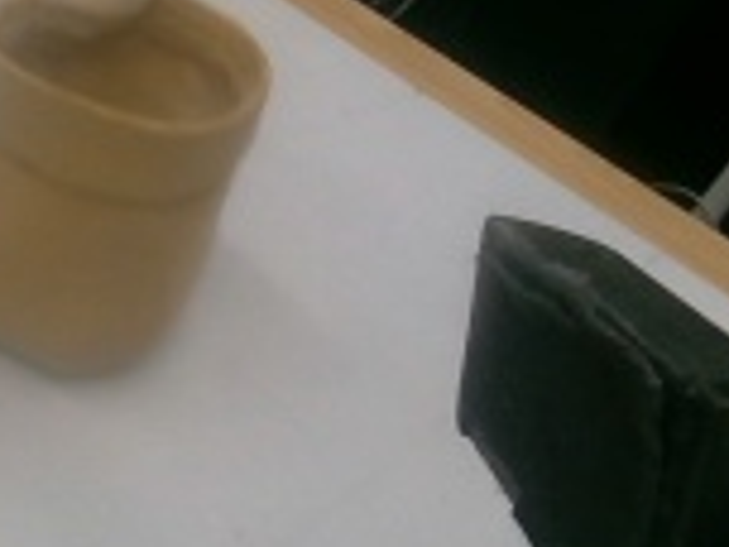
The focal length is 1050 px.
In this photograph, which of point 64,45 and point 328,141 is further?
point 328,141

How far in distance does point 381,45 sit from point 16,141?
1.180 feet

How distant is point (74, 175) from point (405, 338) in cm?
14.0

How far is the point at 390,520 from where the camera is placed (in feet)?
0.862

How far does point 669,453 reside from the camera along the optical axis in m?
0.079

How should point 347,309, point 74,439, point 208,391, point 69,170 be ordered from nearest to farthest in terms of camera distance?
1. point 69,170
2. point 74,439
3. point 208,391
4. point 347,309

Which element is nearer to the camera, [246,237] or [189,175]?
[189,175]

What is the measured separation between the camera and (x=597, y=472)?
0.087 meters

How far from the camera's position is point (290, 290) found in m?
0.319

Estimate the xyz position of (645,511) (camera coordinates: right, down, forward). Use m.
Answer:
(0.019, 0.017, 0.081)

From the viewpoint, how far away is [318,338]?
307mm

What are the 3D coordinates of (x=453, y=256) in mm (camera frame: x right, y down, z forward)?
(28, -6, 374)

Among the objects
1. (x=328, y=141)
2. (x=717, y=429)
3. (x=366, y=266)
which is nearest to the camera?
(x=717, y=429)

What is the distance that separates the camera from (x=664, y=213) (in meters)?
0.510

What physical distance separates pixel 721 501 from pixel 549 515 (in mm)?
18

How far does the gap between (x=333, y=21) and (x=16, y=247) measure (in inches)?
13.97

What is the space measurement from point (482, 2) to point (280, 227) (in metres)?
1.598

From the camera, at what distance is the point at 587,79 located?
176.5cm

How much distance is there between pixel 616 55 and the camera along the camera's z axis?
5.662ft

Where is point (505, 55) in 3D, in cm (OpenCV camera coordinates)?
(22.5, -36.7, 184.8)

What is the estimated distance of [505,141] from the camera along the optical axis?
20.05 inches

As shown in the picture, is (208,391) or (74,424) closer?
(74,424)

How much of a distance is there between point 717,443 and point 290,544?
7.00 inches
